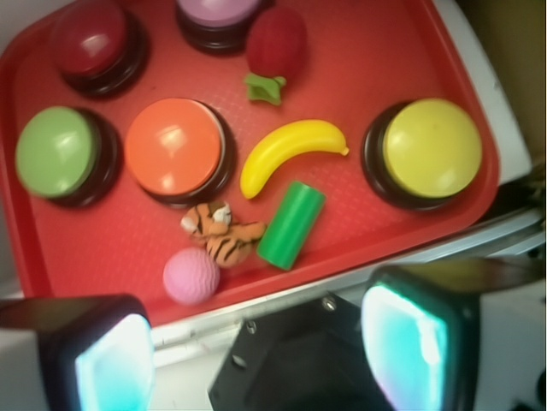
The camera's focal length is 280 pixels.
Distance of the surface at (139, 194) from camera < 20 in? yes
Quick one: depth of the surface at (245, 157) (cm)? 23.2
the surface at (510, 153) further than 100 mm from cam yes
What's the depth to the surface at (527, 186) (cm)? 22.3
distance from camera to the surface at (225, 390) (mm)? 201
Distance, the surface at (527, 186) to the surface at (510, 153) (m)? 0.032
